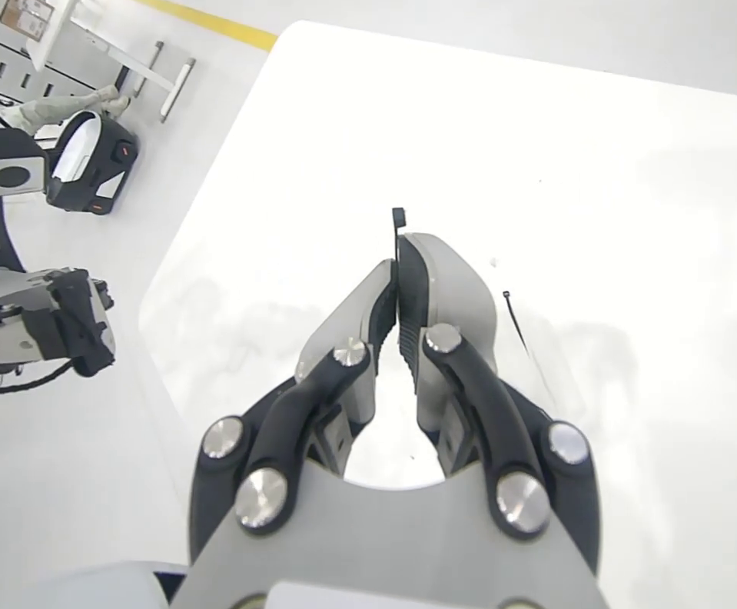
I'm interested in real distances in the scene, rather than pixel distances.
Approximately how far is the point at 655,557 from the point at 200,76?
112.27 inches

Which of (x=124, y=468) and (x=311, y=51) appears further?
(x=124, y=468)

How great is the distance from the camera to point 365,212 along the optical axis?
38.0cm

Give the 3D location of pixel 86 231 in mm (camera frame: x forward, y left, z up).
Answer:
(2806, 2182, 605)

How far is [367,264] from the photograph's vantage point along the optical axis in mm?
370

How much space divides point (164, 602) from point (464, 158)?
581 millimetres

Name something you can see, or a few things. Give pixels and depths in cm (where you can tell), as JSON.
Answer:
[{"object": "zip tie", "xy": [397, 220]}, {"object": "table", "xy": [643, 184], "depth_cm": 22.8}]

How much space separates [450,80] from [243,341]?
1.338 ft

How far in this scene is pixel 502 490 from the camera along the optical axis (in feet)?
0.193

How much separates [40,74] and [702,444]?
3978 mm

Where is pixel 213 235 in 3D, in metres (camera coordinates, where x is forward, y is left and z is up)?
(0.552, 0.243, 0.114)

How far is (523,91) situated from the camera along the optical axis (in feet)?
0.934

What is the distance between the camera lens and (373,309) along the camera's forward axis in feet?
0.344

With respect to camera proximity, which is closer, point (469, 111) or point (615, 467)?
point (615, 467)

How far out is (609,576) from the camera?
0.758ft

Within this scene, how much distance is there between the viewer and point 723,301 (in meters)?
0.201

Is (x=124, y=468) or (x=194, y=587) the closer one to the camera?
(x=194, y=587)

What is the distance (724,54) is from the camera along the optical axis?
66.9cm
